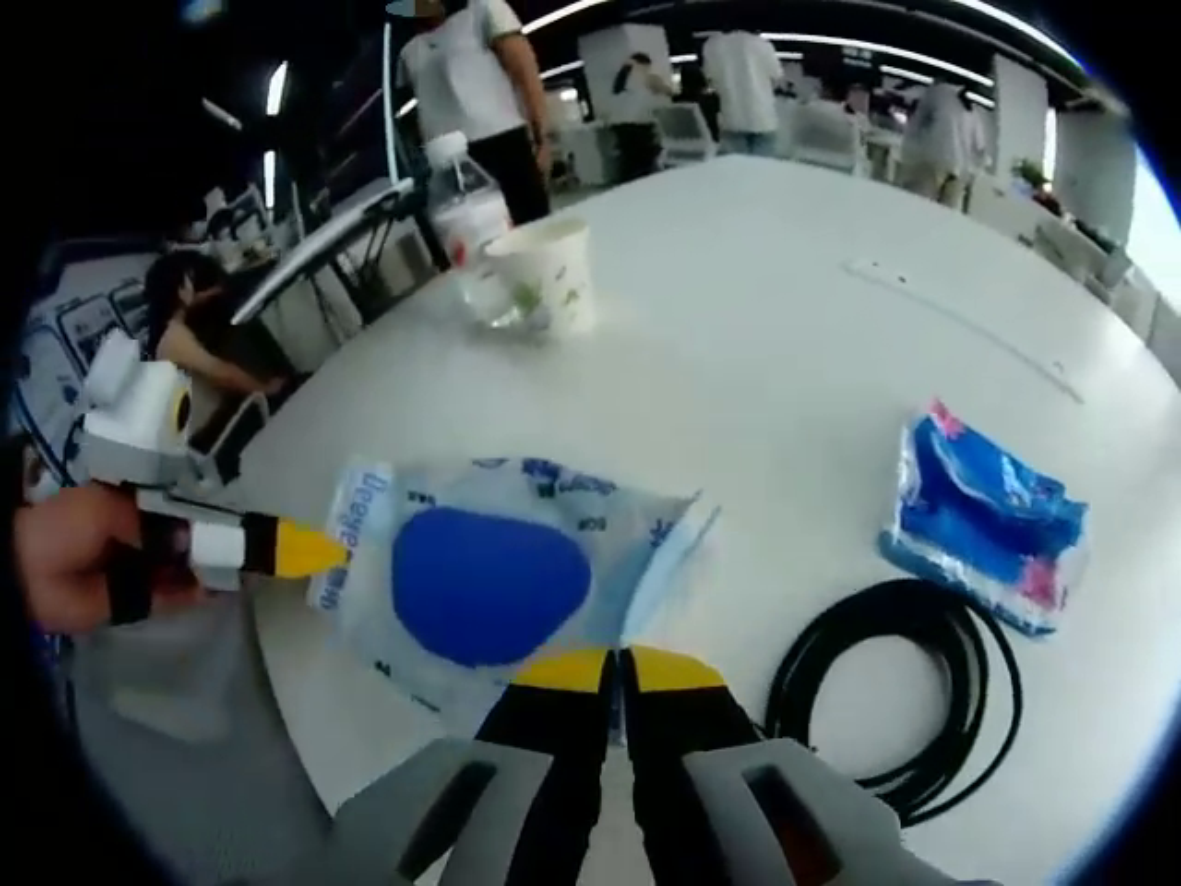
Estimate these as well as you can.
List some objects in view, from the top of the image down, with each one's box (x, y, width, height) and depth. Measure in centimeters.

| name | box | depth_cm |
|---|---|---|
| clear plastic bottle | [426, 131, 85, 190] | 23.1 |
| white paper cup | [485, 218, 109, 118] | 22.9 |
| blue plastic packet | [308, 458, 408, 275] | 17.1 |
| blue oval object | [391, 508, 201, 158] | 16.5 |

